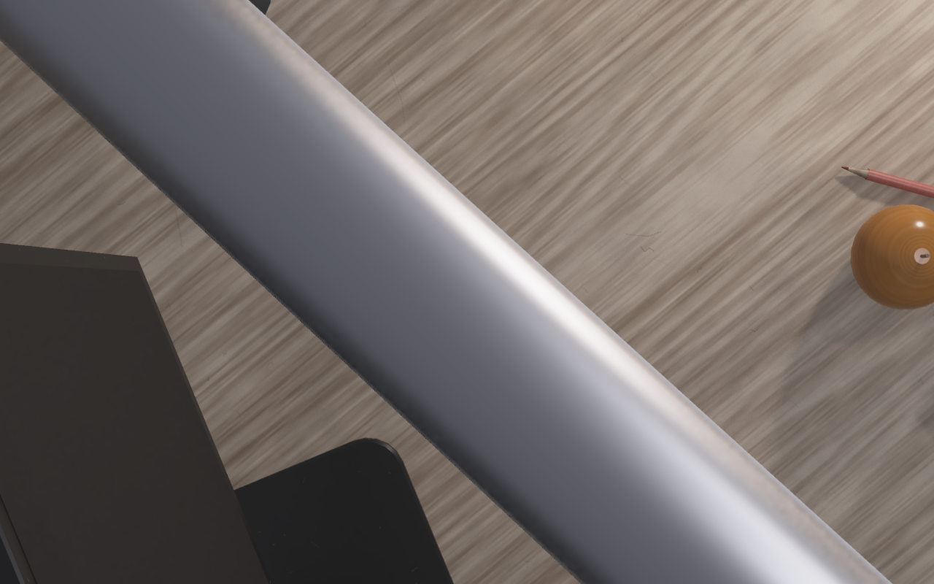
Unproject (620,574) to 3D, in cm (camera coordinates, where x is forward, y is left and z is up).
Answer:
(32.3, -3.8, -7.0)

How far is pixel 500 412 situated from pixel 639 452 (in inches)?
1.39

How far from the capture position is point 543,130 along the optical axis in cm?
87.9

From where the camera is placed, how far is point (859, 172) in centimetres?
87.3

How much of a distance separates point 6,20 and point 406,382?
5.70 inches

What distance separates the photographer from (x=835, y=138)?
0.879m

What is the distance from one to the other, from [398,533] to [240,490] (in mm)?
109

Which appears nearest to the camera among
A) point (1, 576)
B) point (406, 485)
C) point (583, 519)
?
point (583, 519)

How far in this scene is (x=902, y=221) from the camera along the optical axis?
0.824 m

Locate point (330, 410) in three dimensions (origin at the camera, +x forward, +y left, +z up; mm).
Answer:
(879, 92, -80)

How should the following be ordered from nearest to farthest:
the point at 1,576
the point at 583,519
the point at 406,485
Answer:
the point at 583,519, the point at 1,576, the point at 406,485

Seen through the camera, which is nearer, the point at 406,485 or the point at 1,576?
the point at 1,576

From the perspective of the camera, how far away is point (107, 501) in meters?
0.518

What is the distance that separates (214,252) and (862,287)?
429 millimetres

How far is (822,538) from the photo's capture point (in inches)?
12.89

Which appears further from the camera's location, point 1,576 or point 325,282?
point 1,576

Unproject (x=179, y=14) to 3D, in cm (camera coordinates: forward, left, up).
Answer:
(33.8, 7.4, 7.2)

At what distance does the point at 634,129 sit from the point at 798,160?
0.112 meters

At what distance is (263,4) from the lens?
57.3 centimetres

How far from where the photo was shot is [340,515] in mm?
869

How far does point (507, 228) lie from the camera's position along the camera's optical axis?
34.59 inches

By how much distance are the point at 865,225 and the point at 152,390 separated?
466 mm
